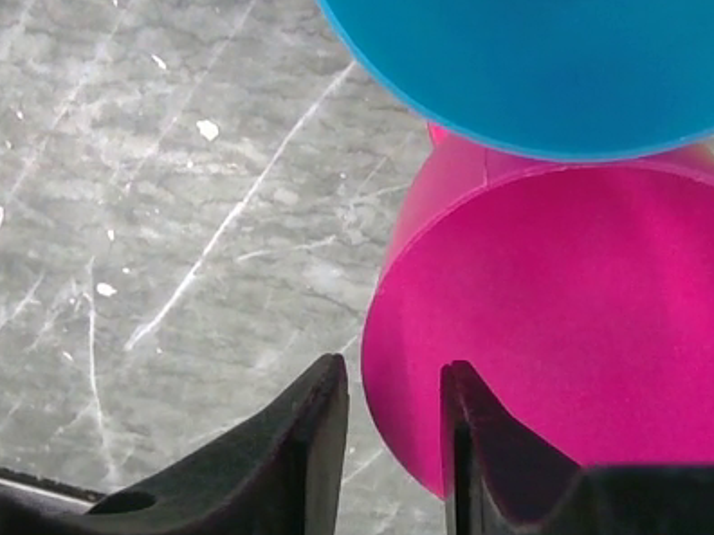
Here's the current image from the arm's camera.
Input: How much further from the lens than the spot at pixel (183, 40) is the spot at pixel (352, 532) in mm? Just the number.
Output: 118
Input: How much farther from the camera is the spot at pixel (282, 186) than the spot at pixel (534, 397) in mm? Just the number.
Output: 109
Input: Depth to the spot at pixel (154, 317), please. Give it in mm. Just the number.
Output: 333
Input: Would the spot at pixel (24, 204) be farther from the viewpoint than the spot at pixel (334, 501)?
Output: Yep.
